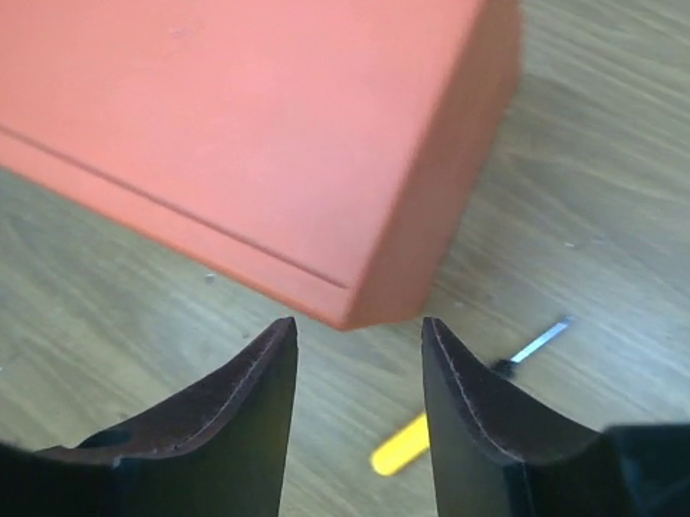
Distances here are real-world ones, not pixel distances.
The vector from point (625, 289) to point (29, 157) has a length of 12 inches.
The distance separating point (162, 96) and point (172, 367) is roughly 8 inches.
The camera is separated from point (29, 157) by 10 inches.
